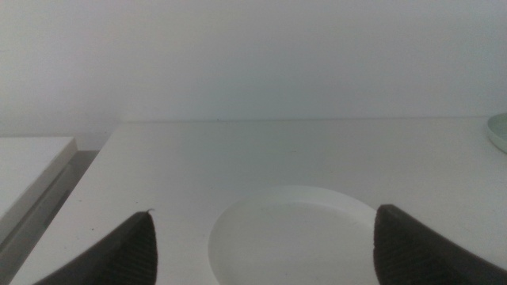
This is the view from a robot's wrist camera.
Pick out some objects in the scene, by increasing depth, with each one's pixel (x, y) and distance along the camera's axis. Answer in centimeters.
white round plate: [291, 235], 38.2 cm
white round plate: [497, 125], 62.6 cm

